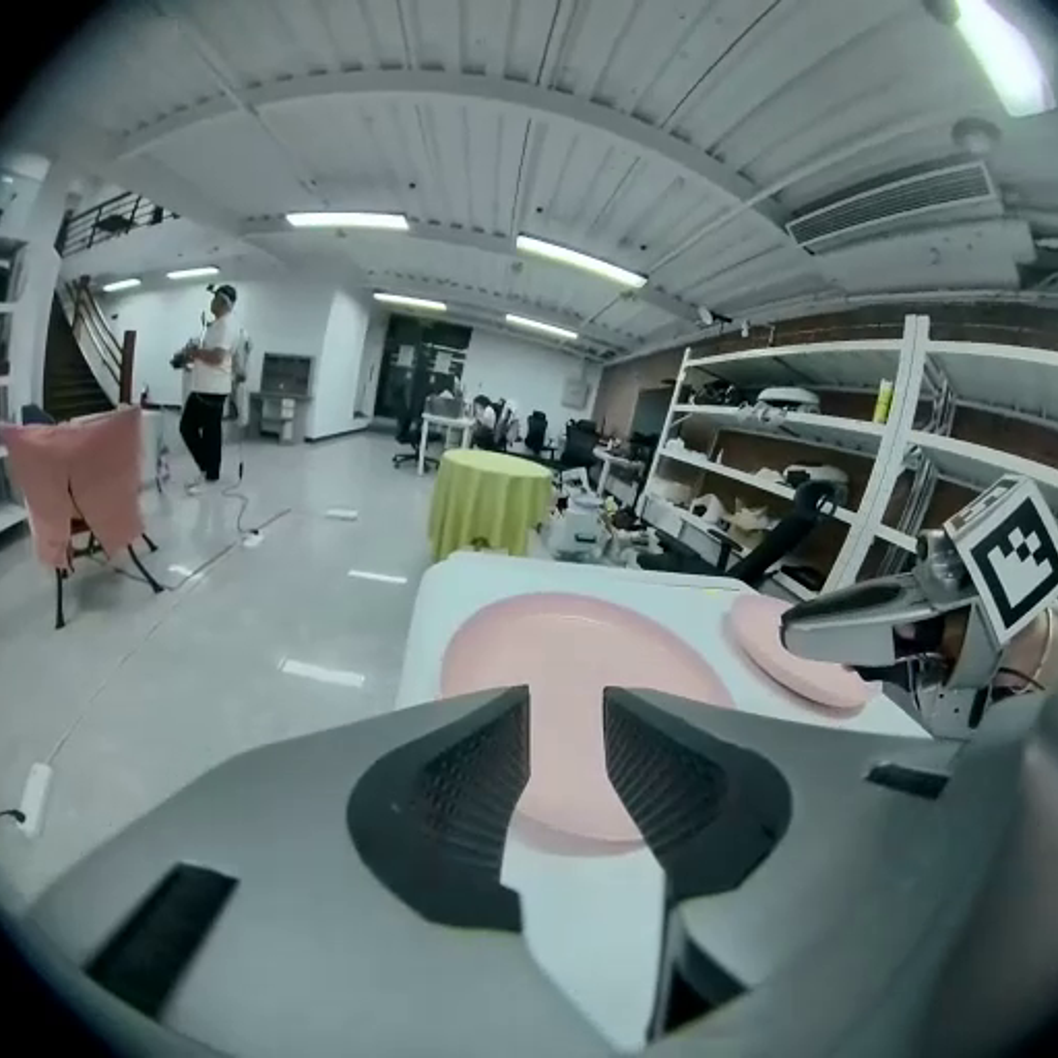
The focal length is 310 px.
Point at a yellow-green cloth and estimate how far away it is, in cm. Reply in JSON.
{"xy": [492, 501], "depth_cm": 145.4}
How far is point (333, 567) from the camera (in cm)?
151.3
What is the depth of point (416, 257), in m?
3.205
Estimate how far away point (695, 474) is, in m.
3.262
